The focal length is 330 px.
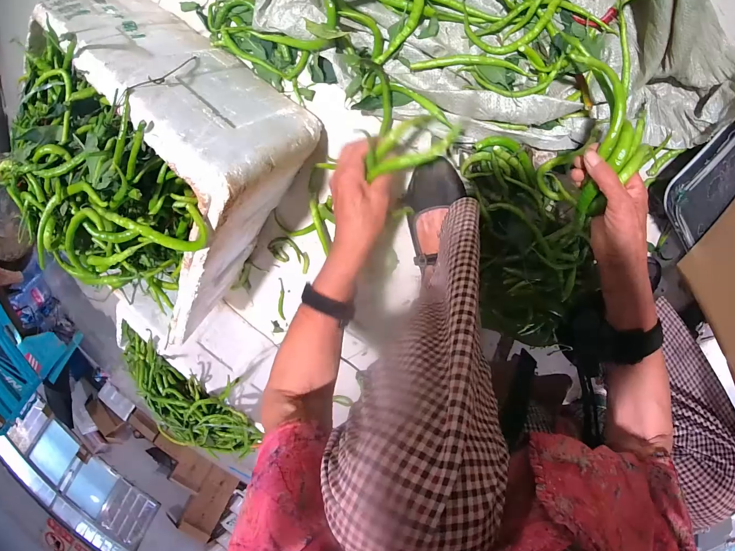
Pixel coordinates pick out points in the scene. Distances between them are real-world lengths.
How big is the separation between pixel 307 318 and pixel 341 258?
0.258ft

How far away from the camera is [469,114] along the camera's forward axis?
365mm

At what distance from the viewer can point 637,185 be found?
0.234 metres

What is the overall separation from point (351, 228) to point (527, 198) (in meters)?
0.256

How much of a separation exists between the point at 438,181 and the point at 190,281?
353 mm

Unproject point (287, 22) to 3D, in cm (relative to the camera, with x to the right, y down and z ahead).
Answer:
(-11.4, -33.6, 34.3)

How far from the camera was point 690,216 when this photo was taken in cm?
27.5

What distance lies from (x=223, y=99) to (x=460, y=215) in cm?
31.5

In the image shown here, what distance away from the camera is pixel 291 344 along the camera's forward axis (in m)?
0.368

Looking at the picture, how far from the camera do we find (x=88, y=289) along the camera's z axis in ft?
4.540

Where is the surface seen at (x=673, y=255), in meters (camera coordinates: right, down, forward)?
(0.530, -0.019, 0.397)

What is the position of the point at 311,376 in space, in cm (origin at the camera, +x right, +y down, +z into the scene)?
(-6.4, 11.5, 36.5)

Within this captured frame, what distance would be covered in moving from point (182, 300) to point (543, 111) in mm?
545

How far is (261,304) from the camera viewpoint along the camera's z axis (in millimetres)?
768

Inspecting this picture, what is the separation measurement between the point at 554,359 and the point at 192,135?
0.741 meters

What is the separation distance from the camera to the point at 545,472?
0.173 meters

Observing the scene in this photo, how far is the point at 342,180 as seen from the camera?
1.181 feet

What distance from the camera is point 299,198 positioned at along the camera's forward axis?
551mm
